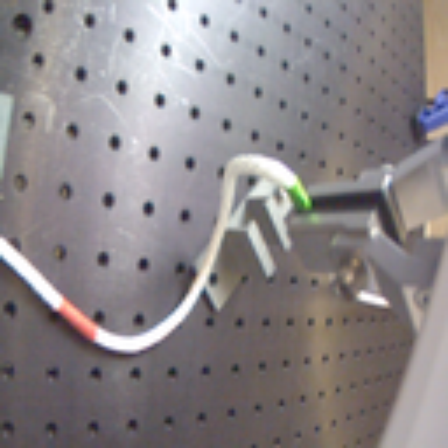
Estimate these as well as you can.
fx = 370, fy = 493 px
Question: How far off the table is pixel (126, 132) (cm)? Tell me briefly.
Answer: Its height is 0.0 centimeters.

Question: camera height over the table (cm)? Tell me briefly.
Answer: The camera is at 19.7 centimeters.

